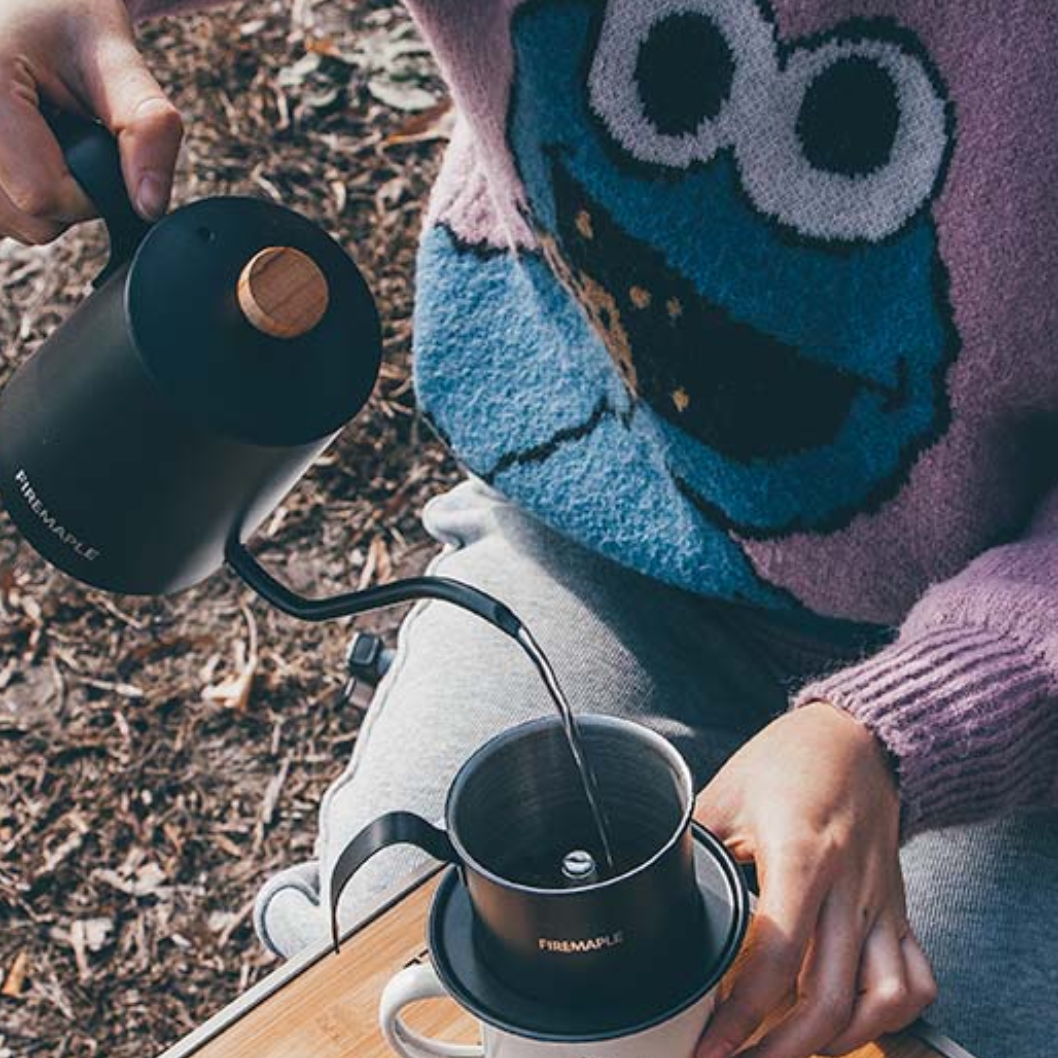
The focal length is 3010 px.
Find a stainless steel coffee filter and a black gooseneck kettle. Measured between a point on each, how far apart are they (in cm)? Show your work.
Stainless steel coffee filter: at (552, 803), depth ≈ 98.7 cm
Black gooseneck kettle: at (190, 396), depth ≈ 96.2 cm
Difference across the image ≈ 17.5 cm
Depth difference = 98.7 - 96.2 = 2.5 cm
Total distance = sqrt(difference across the image^2 + depth difference^2) = sqrt(17.5^2 + 2.5^2) = 17.7 cm
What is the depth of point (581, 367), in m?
1.289
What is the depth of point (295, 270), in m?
0.960
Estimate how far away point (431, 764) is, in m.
1.226
